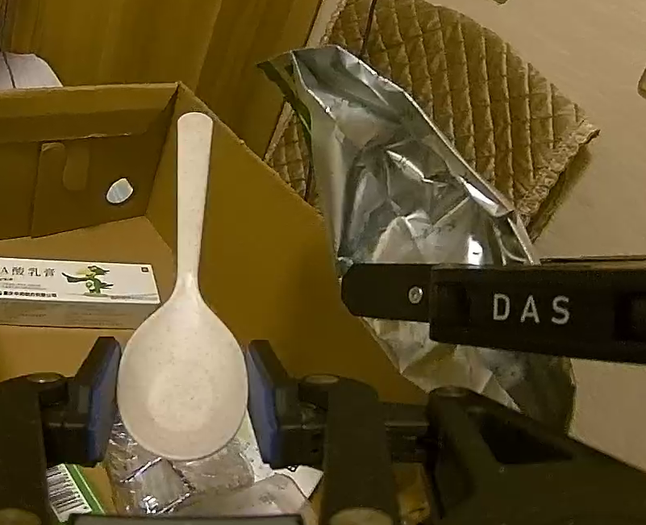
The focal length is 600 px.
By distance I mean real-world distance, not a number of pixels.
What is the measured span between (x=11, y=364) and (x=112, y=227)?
16.9 cm

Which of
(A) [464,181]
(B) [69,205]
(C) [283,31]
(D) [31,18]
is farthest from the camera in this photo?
(C) [283,31]

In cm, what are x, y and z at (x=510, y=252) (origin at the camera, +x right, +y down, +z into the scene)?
(6.2, -0.2, 19.1)

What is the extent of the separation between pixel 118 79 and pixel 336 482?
31.92 inches

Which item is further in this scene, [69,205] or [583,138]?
[583,138]

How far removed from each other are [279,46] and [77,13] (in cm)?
36.7

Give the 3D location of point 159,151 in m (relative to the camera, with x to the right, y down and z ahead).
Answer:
(-0.130, -0.089, 0.465)

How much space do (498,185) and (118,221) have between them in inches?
17.93

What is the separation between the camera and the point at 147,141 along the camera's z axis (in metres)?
0.448

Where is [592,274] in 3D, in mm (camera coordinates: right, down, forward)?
(58, 4, 120)

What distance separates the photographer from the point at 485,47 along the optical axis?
0.718 meters

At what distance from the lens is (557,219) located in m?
0.752

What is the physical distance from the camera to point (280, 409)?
112 mm

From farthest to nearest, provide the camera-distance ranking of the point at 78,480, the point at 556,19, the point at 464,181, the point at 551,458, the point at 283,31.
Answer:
the point at 283,31, the point at 556,19, the point at 78,480, the point at 464,181, the point at 551,458

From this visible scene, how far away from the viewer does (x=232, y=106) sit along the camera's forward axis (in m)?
0.974

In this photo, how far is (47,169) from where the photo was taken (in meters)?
0.398

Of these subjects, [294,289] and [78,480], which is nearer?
[78,480]

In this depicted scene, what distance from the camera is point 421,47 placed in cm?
77.8

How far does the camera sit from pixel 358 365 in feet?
1.153

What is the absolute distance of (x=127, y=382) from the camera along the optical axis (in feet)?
0.499

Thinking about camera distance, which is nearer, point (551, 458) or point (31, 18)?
point (551, 458)

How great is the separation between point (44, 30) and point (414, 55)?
1.607ft

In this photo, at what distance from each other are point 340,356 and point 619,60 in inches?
21.28
